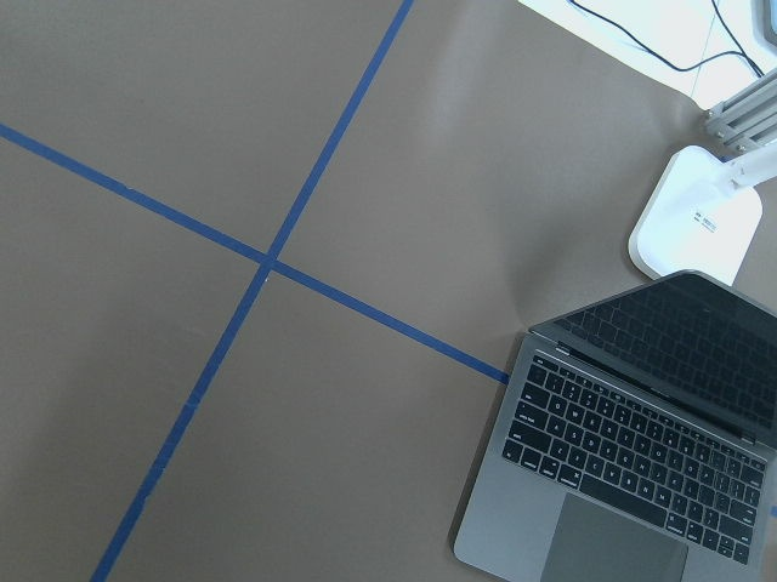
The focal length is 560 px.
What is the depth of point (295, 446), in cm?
47.5
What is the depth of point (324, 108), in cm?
54.6
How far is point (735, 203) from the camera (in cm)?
62.4
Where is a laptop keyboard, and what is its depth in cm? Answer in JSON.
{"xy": [578, 433], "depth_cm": 52.9}
